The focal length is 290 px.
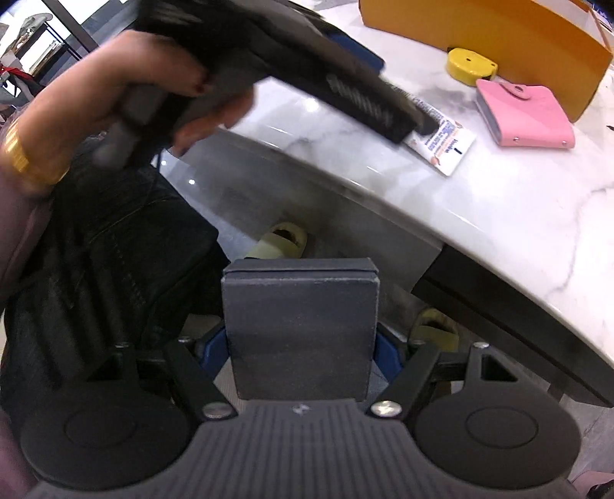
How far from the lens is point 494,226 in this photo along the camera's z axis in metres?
0.195

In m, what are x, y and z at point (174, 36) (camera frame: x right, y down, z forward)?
(-0.062, -0.108, 0.093)

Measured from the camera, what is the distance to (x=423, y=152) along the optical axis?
0.215 meters

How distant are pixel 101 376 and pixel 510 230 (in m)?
0.271

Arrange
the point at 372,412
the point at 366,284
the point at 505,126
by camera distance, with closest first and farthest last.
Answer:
1. the point at 372,412
2. the point at 366,284
3. the point at 505,126

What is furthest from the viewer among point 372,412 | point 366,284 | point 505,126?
point 505,126

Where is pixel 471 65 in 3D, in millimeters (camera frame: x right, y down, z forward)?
(166, -199, 197)

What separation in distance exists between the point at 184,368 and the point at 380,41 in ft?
1.207

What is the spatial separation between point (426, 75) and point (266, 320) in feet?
0.946

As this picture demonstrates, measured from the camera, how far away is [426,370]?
0.074m

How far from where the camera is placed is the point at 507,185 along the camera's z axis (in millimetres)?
199

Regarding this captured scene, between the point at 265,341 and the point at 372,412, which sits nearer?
the point at 372,412

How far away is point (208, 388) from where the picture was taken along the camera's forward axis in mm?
66

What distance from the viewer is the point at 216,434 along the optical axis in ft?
0.156

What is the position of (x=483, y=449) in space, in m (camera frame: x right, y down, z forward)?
(0.035, 0.037, 0.039)

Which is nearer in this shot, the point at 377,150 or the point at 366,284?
the point at 366,284

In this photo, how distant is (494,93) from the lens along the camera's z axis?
7.56 inches

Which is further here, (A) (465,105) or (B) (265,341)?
(A) (465,105)

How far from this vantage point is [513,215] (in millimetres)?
192

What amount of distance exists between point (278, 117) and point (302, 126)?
0.103 ft

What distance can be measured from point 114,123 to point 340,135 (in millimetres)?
188

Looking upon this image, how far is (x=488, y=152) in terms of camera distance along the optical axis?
20.8 centimetres

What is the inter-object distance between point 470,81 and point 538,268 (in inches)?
7.56
